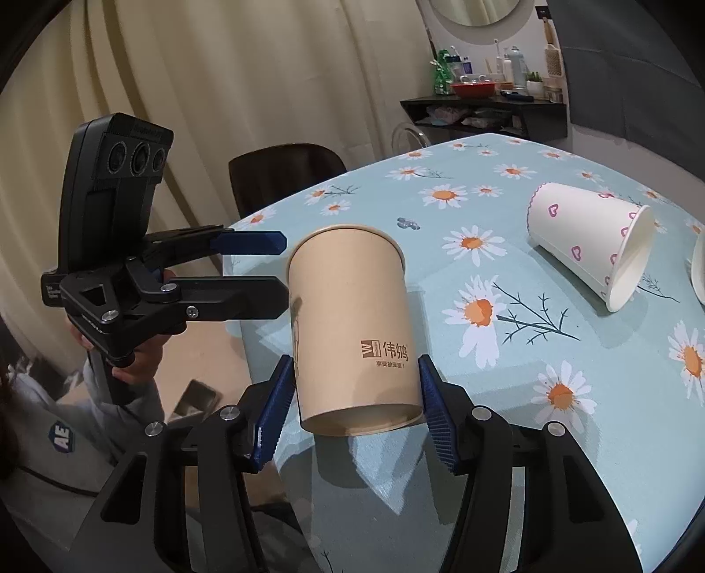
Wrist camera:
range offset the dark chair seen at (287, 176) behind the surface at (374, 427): 48 centimeters
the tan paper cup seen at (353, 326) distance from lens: 10 centimeters
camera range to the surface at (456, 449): 6 centimeters
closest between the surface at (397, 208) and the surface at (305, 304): the surface at (305, 304)
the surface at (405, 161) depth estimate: 41 centimeters
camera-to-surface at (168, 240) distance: 15 centimeters
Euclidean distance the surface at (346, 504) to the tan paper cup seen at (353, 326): 8 centimeters
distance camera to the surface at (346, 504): 9 centimeters
